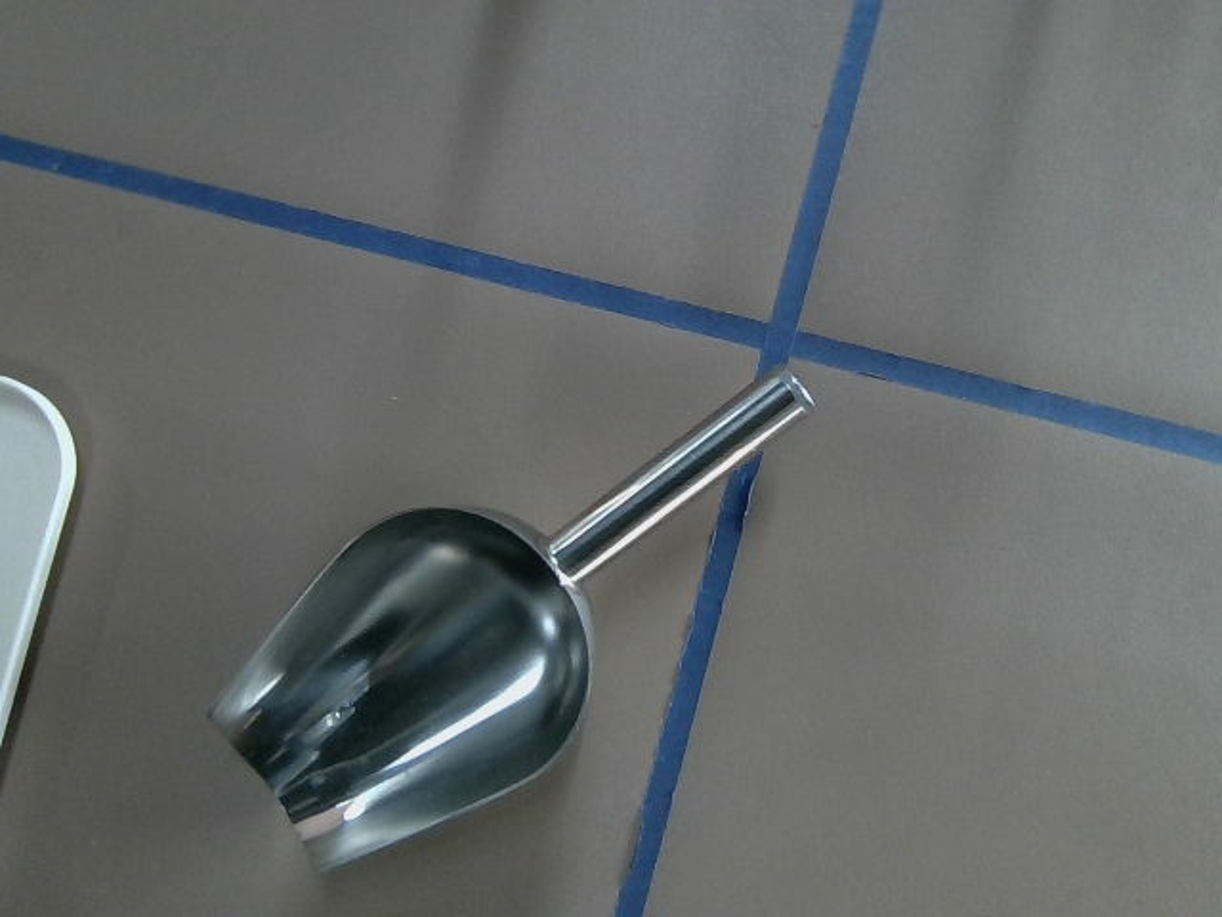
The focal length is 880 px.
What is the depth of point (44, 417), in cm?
33.2
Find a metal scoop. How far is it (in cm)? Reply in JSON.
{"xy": [417, 686], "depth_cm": 30.0}
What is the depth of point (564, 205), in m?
0.332
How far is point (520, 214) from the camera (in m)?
0.333
